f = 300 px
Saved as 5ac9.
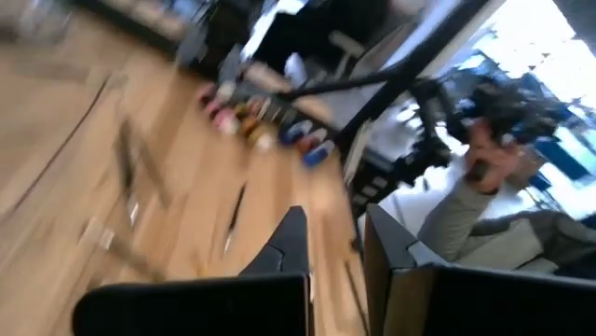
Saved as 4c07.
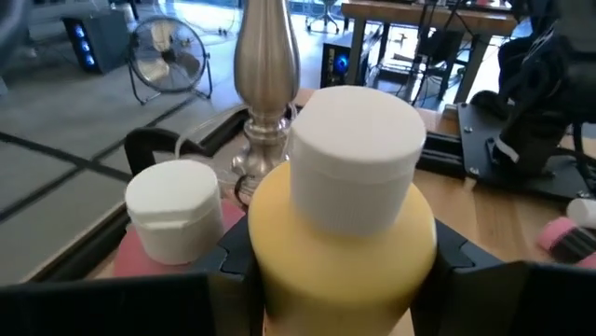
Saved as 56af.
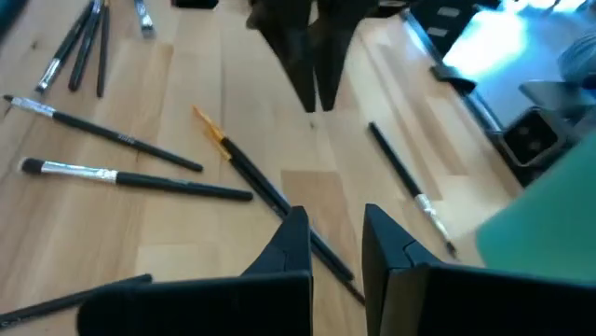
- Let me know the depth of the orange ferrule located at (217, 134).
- around 22.5 cm
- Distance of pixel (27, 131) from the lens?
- around 19.4 cm
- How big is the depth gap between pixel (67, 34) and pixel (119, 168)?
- around 6.6 cm
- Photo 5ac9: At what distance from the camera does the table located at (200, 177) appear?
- around 45.0 cm
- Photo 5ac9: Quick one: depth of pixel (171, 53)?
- around 58.8 cm
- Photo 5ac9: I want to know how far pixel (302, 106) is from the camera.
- around 76.6 cm
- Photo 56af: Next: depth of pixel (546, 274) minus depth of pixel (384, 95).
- around -13.4 cm
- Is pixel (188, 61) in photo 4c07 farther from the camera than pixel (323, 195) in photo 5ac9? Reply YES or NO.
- YES
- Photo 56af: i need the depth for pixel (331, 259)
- around 18.6 cm
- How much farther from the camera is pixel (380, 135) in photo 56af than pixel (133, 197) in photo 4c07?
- 18.0 cm
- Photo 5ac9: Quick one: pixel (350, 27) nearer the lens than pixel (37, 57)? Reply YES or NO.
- NO
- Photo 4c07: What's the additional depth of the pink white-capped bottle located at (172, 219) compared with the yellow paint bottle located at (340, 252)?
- around 2.4 cm
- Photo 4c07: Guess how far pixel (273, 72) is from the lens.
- around 24.5 cm
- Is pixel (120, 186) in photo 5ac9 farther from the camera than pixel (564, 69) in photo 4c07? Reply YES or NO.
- YES
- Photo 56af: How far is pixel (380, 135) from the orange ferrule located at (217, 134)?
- around 14.1 cm
